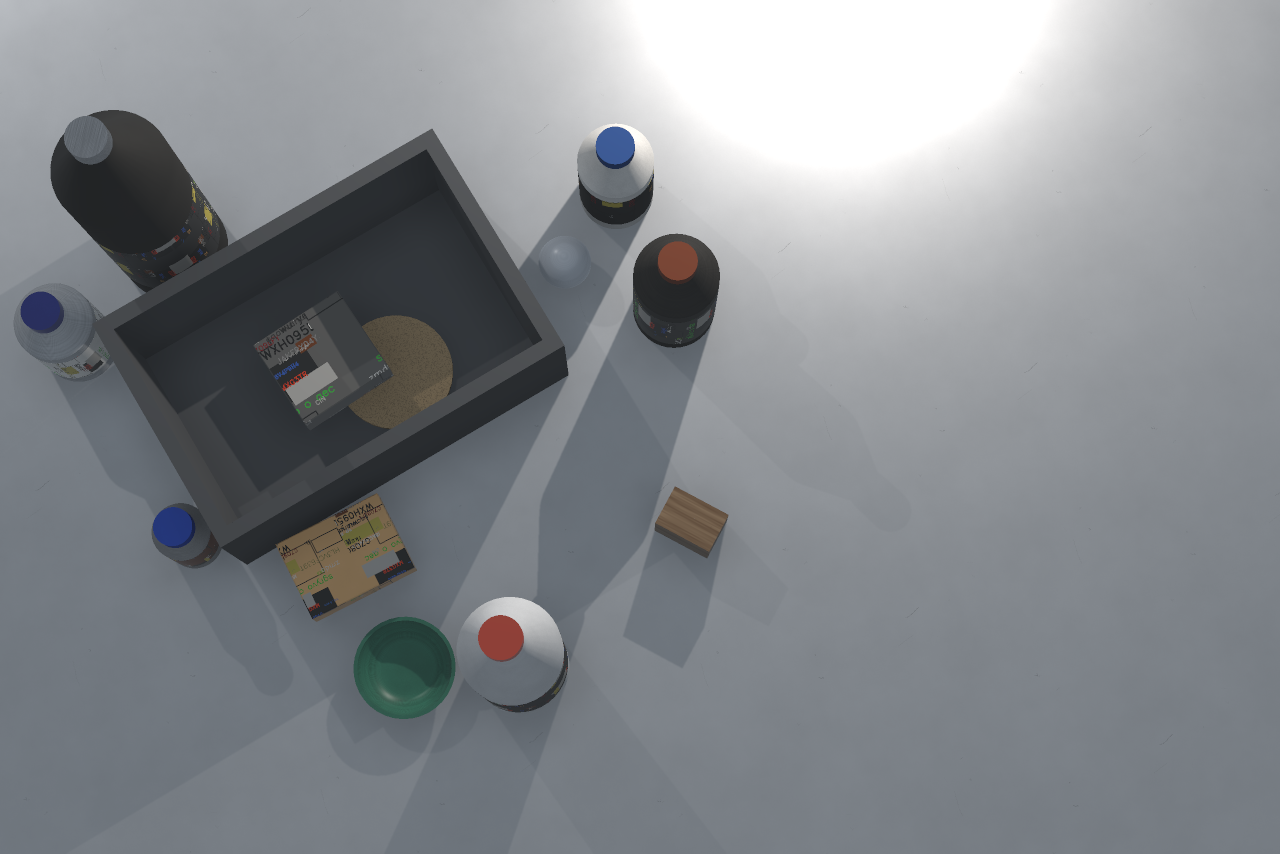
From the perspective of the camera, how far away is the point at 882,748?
1816mm

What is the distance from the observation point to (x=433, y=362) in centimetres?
185.9

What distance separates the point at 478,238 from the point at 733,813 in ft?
1.619

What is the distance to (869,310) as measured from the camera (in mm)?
1875

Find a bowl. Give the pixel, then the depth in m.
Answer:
[404, 667], 1.821 m

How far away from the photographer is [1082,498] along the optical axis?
72.83 inches

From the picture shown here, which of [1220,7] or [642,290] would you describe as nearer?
[642,290]

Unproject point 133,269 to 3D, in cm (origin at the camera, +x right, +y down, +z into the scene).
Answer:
(-39.2, -12.2, 177.6)

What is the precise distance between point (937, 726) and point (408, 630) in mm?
426

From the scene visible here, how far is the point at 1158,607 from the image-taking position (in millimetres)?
1835

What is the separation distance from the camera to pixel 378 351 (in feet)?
6.105

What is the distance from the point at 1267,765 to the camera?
1815 millimetres

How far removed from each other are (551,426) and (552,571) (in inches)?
4.64

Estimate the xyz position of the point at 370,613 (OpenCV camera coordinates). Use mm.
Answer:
(-215, 149, 1832)

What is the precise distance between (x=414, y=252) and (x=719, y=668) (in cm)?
42.0

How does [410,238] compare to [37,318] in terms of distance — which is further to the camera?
[410,238]

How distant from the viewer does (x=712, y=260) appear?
176.0 centimetres
